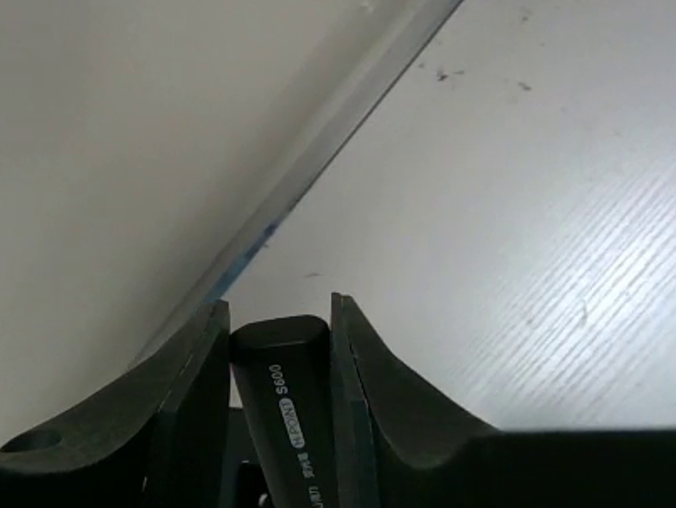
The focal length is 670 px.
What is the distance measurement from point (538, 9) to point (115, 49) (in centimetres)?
22.3

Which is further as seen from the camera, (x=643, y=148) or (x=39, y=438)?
(x=643, y=148)

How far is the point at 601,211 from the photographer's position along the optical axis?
319 mm

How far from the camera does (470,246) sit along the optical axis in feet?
1.111

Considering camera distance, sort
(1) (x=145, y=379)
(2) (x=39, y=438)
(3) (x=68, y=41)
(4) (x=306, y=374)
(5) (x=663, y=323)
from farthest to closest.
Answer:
1. (5) (x=663, y=323)
2. (3) (x=68, y=41)
3. (4) (x=306, y=374)
4. (1) (x=145, y=379)
5. (2) (x=39, y=438)

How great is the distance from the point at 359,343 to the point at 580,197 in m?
0.242

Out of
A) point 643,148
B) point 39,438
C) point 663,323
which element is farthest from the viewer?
point 643,148

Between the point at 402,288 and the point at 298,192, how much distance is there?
0.087m

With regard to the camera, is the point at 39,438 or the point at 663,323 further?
the point at 663,323

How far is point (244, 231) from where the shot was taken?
15.48 inches

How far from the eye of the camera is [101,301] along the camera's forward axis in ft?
1.176

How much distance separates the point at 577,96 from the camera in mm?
336

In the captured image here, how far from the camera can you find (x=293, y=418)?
0.456 ft

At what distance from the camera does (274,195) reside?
1.281 feet

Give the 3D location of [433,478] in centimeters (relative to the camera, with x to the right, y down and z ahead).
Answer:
(0.6, 1.4, 4.2)

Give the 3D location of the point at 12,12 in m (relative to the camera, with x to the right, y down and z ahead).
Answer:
(-0.114, -0.085, 0.224)

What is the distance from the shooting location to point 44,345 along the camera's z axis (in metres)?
0.347

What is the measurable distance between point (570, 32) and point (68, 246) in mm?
276

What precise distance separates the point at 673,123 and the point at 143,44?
0.801 feet

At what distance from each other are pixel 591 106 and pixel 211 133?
191 millimetres

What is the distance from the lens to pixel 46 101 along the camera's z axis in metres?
0.256

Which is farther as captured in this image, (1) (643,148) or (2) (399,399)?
(1) (643,148)

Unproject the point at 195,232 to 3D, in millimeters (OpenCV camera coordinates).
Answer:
(-82, -12, 379)
